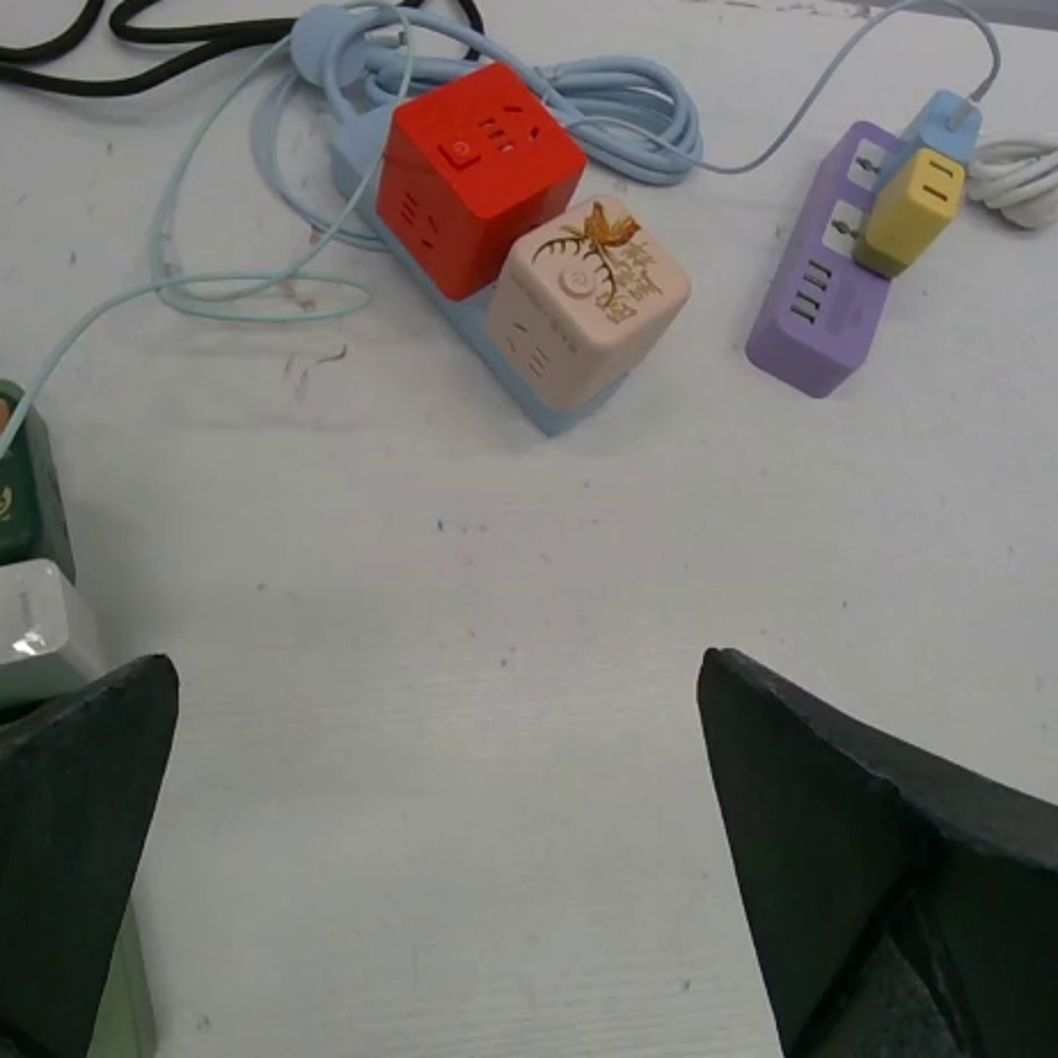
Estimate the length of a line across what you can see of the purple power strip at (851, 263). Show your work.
Real size: about 4.9 cm
Endpoints: (791, 239), (884, 277)
Apparent size = sqrt((884 - 791)^2 + (277 - 239)^2) = 100 px
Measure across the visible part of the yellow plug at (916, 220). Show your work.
Real size: about 3.4 cm
Endpoints: (882, 190), (935, 237)
Apparent size = sqrt((935 - 882)^2 + (237 - 190)^2) = 71 px
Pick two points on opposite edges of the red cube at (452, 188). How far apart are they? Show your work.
Real size: about 7.9 cm
Endpoints: (397, 235), (546, 110)
Apparent size = sqrt((546 - 397)^2 + (235 - 110)^2) = 194 px
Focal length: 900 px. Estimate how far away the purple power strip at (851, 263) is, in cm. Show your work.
Depth = focal length * real size / apparent size = 900 * 4.9 / 100 = 44.1 cm
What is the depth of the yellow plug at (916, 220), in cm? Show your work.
Depth = focal length * real size / apparent size = 900 * 3.4 / 71 = 43.1 cm
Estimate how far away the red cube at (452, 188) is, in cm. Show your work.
Depth = focal length * real size / apparent size = 900 * 7.9 / 194 = 36.6 cm
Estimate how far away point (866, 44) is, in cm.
54.8
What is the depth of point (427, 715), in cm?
34.9
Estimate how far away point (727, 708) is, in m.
0.131
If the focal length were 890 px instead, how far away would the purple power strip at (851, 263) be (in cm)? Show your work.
Depth = focal length * real size / apparent size = 890 * 4.9 / 100 = 43.6 cm
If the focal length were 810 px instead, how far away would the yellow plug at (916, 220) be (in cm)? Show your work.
Depth = focal length * real size / apparent size = 810 * 3.4 / 71 = 38.8 cm
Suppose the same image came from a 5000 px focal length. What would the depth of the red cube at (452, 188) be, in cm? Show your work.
Depth = focal length * real size / apparent size = 5000 * 7.9 / 194 = 203.6 cm
